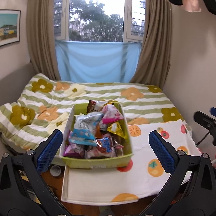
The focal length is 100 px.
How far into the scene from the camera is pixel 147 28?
3.427ft

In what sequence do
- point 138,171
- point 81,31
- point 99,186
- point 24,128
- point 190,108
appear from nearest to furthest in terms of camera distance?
point 99,186 < point 138,171 < point 24,128 < point 190,108 < point 81,31

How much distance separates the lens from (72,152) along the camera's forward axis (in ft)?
1.19

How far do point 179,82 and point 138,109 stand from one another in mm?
740

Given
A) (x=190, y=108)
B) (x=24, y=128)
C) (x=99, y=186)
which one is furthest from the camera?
(x=190, y=108)

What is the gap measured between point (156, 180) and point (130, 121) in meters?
0.66

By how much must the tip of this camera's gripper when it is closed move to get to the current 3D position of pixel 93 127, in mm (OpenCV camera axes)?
(-53, 48, 250)

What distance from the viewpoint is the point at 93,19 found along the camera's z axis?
113.5 centimetres

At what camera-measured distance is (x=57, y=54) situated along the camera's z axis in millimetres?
1345

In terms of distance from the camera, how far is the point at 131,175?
15.08 inches

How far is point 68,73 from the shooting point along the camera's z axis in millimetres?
1567

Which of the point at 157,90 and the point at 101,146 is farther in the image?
the point at 157,90

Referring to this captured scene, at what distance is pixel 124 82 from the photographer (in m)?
1.77

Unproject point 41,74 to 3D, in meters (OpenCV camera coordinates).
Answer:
(-1.056, -0.511, 1.315)

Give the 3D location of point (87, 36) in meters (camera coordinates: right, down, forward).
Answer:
(-0.315, -1.112, 1.295)

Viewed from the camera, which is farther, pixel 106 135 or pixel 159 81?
pixel 159 81

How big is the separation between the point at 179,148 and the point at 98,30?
5.735ft

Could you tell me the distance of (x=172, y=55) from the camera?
46.57 inches

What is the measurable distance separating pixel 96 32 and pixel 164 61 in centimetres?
118.4

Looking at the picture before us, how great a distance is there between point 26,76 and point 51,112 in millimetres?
779

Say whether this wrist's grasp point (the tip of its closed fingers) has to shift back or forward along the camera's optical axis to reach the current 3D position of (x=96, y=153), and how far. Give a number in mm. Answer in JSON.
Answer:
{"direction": "forward", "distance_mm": 233}

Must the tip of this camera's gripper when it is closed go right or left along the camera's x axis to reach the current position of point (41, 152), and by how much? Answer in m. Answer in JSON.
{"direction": "left", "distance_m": 0.058}

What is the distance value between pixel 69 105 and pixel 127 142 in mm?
895

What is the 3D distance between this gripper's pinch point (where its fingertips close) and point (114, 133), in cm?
32.7

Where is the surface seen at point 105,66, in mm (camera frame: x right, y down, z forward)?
(-44, -687, 1580)

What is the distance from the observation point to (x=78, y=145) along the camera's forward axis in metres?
0.38
